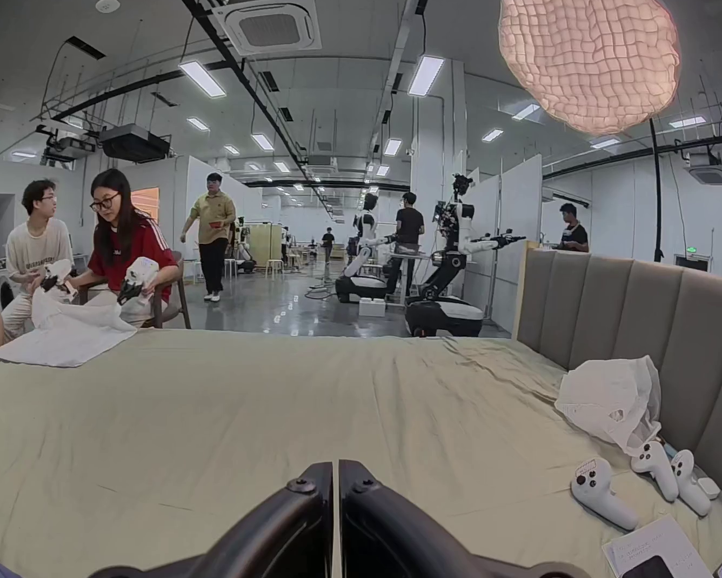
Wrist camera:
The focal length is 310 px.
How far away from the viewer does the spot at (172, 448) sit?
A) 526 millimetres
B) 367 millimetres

B

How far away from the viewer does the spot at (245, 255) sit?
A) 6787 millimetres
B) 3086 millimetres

A

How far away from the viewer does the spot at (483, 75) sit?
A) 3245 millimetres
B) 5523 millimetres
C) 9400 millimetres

B

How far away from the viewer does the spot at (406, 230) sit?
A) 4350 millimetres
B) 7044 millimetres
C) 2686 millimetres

A

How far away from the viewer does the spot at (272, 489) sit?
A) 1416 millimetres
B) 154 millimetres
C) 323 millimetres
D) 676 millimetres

C

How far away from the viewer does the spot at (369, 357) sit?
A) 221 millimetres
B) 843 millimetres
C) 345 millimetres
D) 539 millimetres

B

